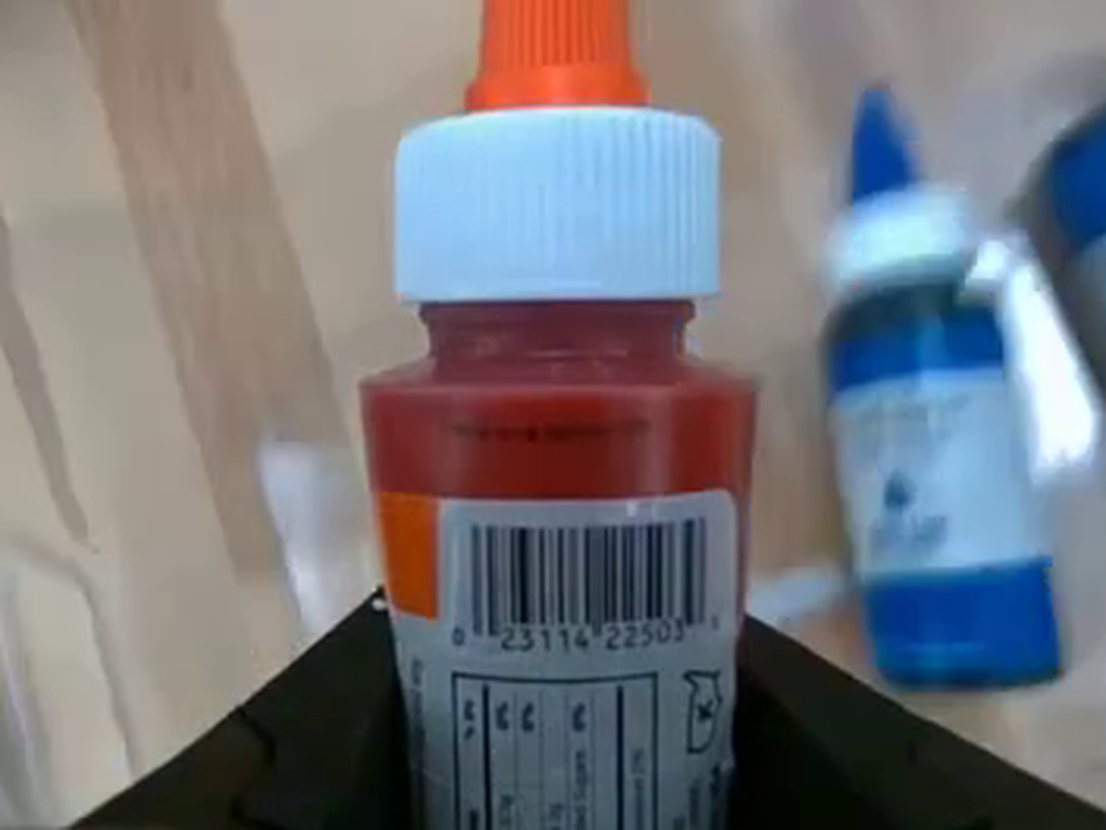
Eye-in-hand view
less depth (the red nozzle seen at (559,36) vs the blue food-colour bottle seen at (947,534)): The red nozzle
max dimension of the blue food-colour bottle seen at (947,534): 12cm
